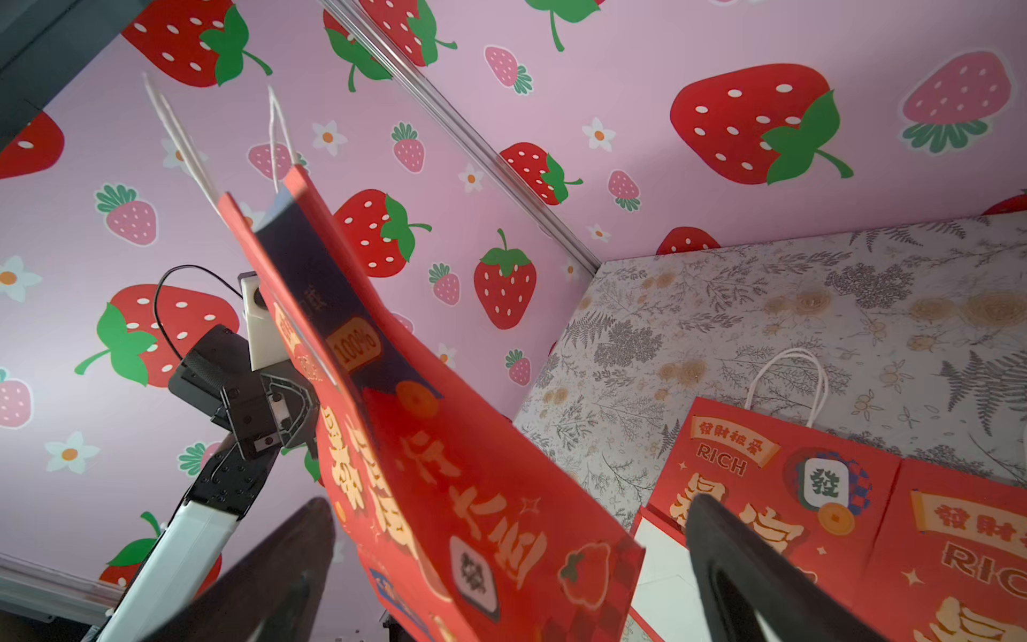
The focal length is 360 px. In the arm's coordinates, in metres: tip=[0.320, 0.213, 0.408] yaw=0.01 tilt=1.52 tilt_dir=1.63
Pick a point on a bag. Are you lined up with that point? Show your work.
Bag: pixel (800, 482)
Spot straight below the gripper: below the picture
Gap right in the picture ≈ 0.038 m
Gap up in the picture ≈ 0.183 m
Picture right, in the arm's axes = (cos(yaw), sin(yaw)) = (cos(0.01), sin(0.01)) = (1.000, 0.010)
Picture up, in the arm's axes = (-sin(yaw), cos(yaw)) = (-0.010, 1.000)
Move = gap right · picture right + gap up · picture up = 0.038 · (1.000, 0.010) + 0.183 · (-0.010, 1.000) = (0.036, 0.183) m
New position = tip + move = (0.320, 0.213) + (0.036, 0.183) = (0.356, 0.396) m
Length of the move = √(0.036² + 0.183²) = 0.187 m
Lined up (within 0.02 m)? 0.187 ≥ 0.02, so no
